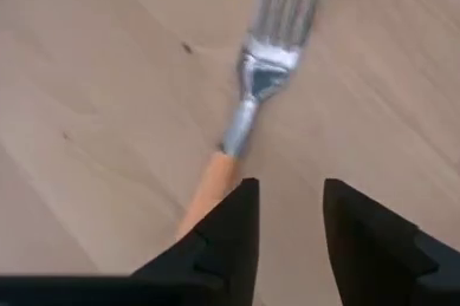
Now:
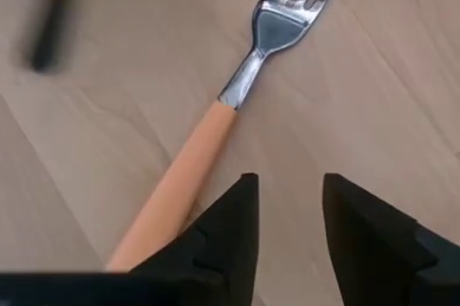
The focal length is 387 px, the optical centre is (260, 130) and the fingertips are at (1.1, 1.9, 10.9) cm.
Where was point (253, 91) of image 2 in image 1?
[251, 135]
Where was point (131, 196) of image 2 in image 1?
[150, 245]
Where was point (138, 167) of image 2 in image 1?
[155, 221]
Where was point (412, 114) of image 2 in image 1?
[404, 132]
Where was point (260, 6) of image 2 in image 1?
[243, 56]
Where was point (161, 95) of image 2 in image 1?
[166, 152]
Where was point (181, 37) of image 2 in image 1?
[176, 95]
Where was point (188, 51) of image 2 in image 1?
[185, 107]
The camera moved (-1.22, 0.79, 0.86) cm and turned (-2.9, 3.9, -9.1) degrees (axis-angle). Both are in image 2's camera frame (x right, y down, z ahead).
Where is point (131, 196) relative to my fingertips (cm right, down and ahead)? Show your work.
Match in image 1: (150, 245)
Lens distortion: small
Corrected for the turn = (150, 245) rotated by (2.9, -3.9, 9.1) degrees = (107, 205)
Disparity in x = 107 - 131 = -24 px
Pixels from centre = 107 - 260 = -153 px
Depth = (focal length * move right - pixels from centre * move ahead) / disparity = (387 * (-1.22) - (-153) * 0.86) / (-24) = (-472.14 - (-131.58)) / (-24) = -340.56 / (-24) = 14.2 cm
Right of the camera = (x - centre x) * depth / focal length = (131 - 260) * 14.2 / 387 = -4.7 cm
Down from the camera = (y - centre y) * depth / focal length = (196 - 130) * 14.2 / 387 = 2.4 cm
Offset = (right, down, depth) - fingertips = (-4.7, 2.4, 14.2) - (1.1, 1.9, 10.9) = (-5.8, 0.5, 3.3) cm
Between the fingers? no
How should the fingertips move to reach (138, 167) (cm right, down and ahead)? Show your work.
Match in image 1: (155, 221)
Lens distortion: small
Corrected for the turn = (155, 221) rotated by (2.9, -3.9, 9.1) degrees = (116, 182)
Disparity in x = 116 - 138 = -22 px
Pixels from centre = 116 - 260 = -144 px
Depth = (focal length * move right - pixels from centre * move ahead) / disparity = (387 * (-1.22) - (-144) * 0.86) / (-22) = (-472.14 - (-123.84)) / (-22) = -348.3 / (-22) = 15.8 cm
Right of the camera = (x - centre x) * depth / focal length = (138 - 260) * 15.8 / 387 = -5.0 cm
Down from the camera = (y - centre y) * depth / focal length = (167 - 130) * 15.8 / 387 = 1.5 cm
Offset = (right, down, depth) - fingertips = (-5.0, 1.5, 15.8) - (1.1, 1.9, 10.9) = (-6.1, -0.4, 4.9) cm
Between the fingers? no
